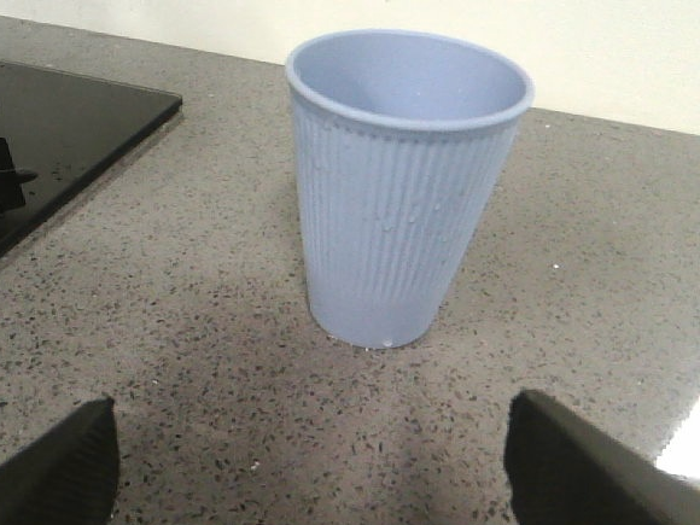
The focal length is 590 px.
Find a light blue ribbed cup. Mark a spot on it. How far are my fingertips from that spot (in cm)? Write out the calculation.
Where the fingertips would meet: pixel (321, 437), depth ≈ 11.7 cm
Light blue ribbed cup: pixel (414, 132), depth ≈ 16.5 cm
Ahead = object depth - fingertip depth = 16.5 - 11.7 = 4.8 cm
Right of the fingertips ≈ 2.6 cm
Down from the fingertips ≈ -7.2 cm
Distance = √(ahead² + right² + down²) = √(4.8² + 2.6² + (-7.2)²) = 9.0 cm
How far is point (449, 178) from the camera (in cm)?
17.6
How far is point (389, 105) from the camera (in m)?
0.233
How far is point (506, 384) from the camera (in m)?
0.234
